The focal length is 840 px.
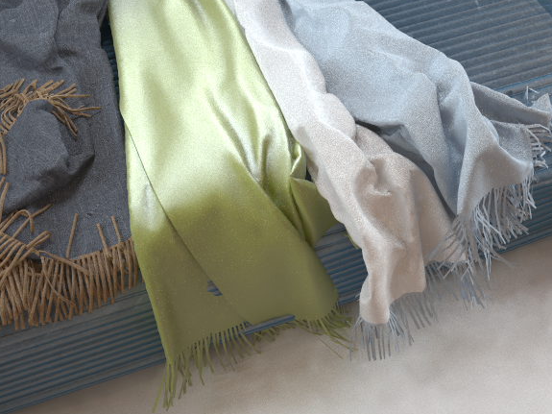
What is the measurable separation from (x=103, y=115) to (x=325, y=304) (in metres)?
0.55

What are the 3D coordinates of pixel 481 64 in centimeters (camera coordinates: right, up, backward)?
(40, 27, -159)

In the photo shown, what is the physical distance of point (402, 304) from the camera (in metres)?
1.46

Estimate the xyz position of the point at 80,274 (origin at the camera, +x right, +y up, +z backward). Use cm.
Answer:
(-31, -10, -146)

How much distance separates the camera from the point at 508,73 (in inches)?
61.5

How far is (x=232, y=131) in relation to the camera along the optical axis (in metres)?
1.46

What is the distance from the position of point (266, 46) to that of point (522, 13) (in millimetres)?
551

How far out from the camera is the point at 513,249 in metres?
1.59

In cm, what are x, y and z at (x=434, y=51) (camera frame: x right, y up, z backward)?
(29, 28, -152)

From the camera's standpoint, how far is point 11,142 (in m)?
1.57

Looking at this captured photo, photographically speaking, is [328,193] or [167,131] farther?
[167,131]

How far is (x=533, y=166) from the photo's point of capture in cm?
145

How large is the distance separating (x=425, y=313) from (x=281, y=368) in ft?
0.89

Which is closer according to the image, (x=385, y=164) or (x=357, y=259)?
(x=385, y=164)

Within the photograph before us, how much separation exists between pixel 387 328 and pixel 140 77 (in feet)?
2.17

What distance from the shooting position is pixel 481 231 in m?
1.54

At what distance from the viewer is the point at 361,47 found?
1543 millimetres

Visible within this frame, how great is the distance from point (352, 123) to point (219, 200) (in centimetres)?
26

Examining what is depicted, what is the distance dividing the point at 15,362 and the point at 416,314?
2.23ft

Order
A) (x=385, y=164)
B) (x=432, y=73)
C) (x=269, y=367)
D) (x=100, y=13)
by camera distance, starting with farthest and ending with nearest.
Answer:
1. (x=100, y=13)
2. (x=269, y=367)
3. (x=432, y=73)
4. (x=385, y=164)

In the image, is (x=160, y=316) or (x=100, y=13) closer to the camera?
(x=160, y=316)

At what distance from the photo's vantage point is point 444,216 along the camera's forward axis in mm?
1424

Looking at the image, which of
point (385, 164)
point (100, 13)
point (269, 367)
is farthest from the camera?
point (100, 13)
